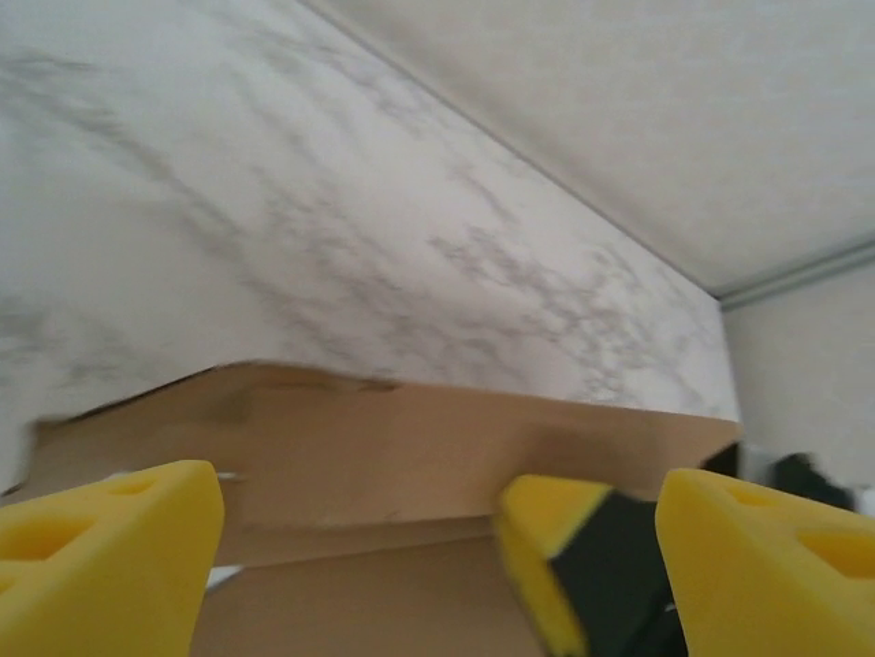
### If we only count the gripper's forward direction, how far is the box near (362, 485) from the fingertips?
54 millimetres.

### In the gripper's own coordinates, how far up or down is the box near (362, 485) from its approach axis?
55 millimetres down.

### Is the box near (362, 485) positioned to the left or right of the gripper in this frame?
Left.

